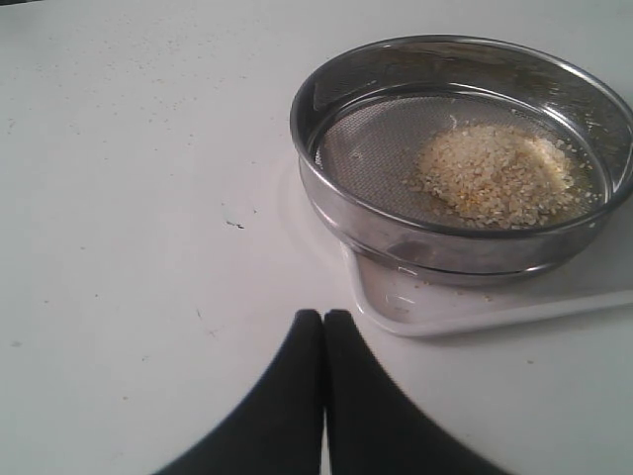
The picture puts the spot at (475,203) at a depth of 30.0 cm.
The distance between the lens and the spot at (521,356) is 24.5 cm.
From where the picture was taken, the spot at (545,450) is about 21.4 cm away.
